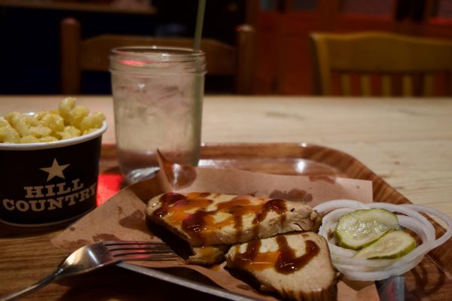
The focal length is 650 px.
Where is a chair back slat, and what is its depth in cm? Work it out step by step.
Position in the image: (104, 44)
Endpoints: (62, 53), (255, 56)
Apparent size = √((255 - 62)² + (56 - 53)²) = 193 px
Real size ≈ 31.7 cm
Depth = focal length · real size / apparent size = 650 · 31.7 / 193 = 106.8 cm
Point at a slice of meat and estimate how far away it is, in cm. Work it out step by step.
Position in the image: (229, 217)
Endpoints: (146, 214), (321, 220)
Apparent size = √((321 - 146)² + (220 - 214)²) = 175 px
Real size ≈ 14.4 cm
Depth = focal length · real size / apparent size = 650 · 14.4 / 175 = 53.5 cm
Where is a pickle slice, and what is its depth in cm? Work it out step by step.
Position in the image: (389, 246)
Endpoints: (354, 256), (414, 239)
Apparent size = √((414 - 354)² + (256 - 239)²) = 62 px
Real size ≈ 4.9 cm
Depth = focal length · real size / apparent size = 650 · 4.9 / 62 = 51.4 cm
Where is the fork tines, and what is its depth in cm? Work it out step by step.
Position in the image: (140, 250)
Endpoints: (106, 247), (176, 255)
Apparent size = √((176 - 106)² + (255 - 247)²) = 70 px
Real size ≈ 5.4 cm
Depth = focal length · real size / apparent size = 650 · 5.4 / 70 = 50.1 cm
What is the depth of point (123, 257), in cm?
48.2
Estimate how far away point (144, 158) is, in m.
0.663
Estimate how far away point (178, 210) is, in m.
0.548
